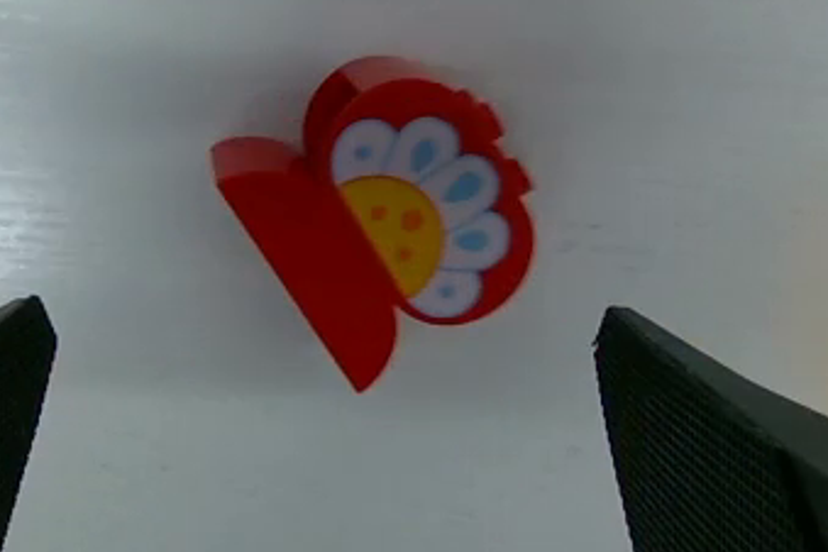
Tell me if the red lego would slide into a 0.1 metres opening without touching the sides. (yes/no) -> yes
